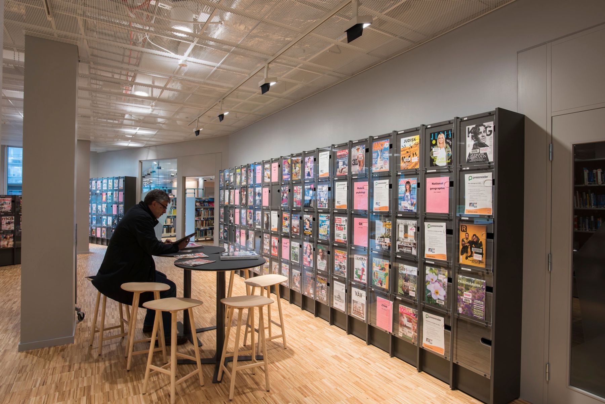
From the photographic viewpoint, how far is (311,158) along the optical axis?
18.4 feet

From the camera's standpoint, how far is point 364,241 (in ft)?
14.9

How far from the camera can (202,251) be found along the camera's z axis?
433cm

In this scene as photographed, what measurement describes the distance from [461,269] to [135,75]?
5486 mm

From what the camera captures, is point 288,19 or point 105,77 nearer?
point 288,19

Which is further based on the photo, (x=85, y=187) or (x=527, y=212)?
(x=85, y=187)

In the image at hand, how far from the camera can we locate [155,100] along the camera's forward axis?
7020mm

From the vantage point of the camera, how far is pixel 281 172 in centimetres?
639

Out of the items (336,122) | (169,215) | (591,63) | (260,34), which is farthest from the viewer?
(169,215)

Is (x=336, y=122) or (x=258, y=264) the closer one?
(x=258, y=264)

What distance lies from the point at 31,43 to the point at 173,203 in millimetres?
10505

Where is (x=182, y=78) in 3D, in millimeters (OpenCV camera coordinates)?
(-1972, -2013, 5773)

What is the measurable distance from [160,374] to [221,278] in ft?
3.68

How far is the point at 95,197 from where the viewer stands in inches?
558

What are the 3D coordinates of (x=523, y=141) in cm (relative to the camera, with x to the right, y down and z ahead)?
(209, -58, 334)

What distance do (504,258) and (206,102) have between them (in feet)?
19.6

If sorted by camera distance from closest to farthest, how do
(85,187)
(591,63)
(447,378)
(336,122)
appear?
(591,63) → (447,378) → (336,122) → (85,187)

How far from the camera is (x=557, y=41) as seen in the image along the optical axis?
10.2 feet

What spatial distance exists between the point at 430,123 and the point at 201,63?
3.32 m

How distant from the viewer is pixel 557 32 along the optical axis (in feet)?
10.2

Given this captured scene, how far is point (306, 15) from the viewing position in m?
3.83

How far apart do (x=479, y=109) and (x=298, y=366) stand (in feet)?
11.0

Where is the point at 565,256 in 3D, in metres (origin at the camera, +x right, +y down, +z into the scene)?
(2.28, 0.47, 3.06)
